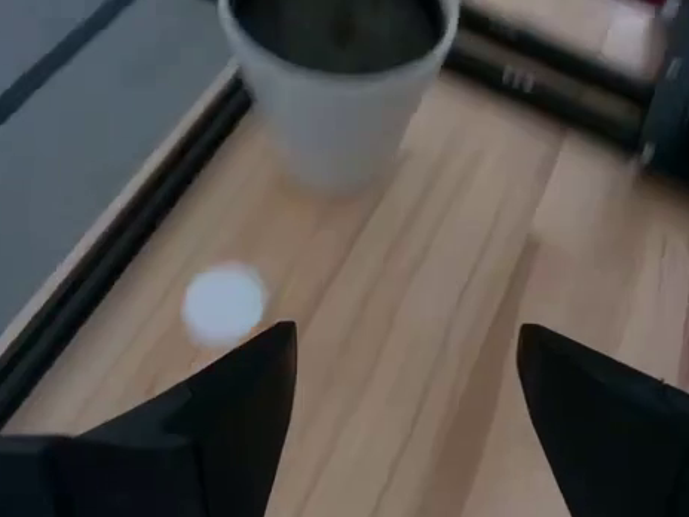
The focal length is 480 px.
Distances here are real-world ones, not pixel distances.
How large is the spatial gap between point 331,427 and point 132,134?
1.32m

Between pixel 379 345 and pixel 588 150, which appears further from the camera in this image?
pixel 588 150

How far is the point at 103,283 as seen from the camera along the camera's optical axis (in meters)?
0.33

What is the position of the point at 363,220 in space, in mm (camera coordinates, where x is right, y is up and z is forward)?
(15, 29, 368)

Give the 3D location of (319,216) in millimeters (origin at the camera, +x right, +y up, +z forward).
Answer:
(-18, 32, 368)

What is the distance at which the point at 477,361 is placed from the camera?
1.077ft

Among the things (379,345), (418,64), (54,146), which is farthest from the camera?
(54,146)

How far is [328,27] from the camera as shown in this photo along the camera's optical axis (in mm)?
282

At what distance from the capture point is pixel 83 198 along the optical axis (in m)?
1.31

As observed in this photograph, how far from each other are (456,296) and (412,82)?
0.522 ft

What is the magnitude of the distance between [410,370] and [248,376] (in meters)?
0.26

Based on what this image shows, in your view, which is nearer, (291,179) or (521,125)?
(291,179)

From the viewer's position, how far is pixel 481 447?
30.6 cm

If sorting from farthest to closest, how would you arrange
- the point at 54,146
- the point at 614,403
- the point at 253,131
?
the point at 54,146, the point at 253,131, the point at 614,403

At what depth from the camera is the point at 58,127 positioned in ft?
4.57

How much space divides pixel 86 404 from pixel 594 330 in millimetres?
348

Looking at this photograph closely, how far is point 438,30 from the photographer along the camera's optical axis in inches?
10.82

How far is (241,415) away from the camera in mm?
70

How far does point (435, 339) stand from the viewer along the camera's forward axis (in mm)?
333

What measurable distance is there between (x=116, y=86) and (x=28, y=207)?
17.05 inches

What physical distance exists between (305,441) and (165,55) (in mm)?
1509

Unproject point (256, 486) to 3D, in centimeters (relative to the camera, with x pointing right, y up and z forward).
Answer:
(-1.4, -3.7, 7.8)

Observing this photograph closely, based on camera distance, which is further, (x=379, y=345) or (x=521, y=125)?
(x=521, y=125)
